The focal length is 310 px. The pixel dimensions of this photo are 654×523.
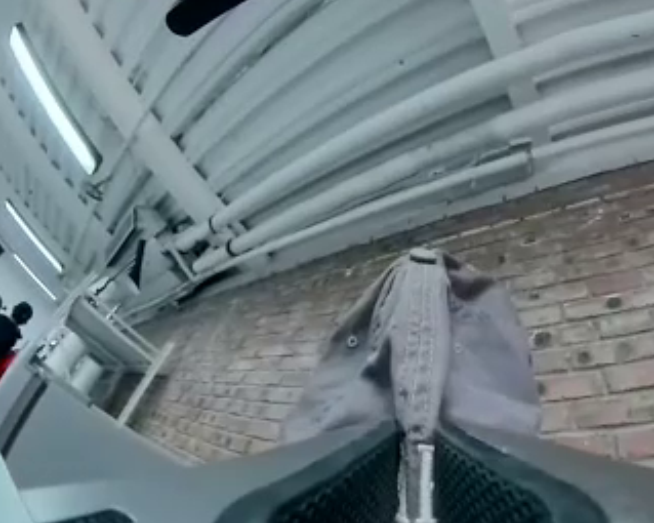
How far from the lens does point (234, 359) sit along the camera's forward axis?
1313 millimetres

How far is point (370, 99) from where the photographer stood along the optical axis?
1298mm

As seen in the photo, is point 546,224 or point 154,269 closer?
point 546,224

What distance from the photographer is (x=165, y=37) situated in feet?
4.933

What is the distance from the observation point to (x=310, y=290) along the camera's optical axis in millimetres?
1359

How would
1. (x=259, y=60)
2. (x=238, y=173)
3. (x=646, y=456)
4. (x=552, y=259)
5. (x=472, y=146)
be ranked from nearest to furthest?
(x=646, y=456), (x=552, y=259), (x=472, y=146), (x=259, y=60), (x=238, y=173)

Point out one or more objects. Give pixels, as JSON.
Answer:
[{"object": "cap", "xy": [417, 343]}]

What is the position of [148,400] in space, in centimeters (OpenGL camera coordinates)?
(-103.4, -75.9, -162.7)

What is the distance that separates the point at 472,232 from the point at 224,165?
5.189 ft

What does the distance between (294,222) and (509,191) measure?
0.916 m

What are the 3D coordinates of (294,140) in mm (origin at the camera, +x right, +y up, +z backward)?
(-189, 633, -1605)

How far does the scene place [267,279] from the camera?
1791 millimetres

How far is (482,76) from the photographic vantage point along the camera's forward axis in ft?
2.428

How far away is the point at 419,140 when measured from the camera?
127.6cm

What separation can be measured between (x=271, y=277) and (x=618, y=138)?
172.0 centimetres

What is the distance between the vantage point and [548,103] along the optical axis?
69.6cm

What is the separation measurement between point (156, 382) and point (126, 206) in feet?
5.770

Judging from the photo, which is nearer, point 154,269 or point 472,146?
point 472,146
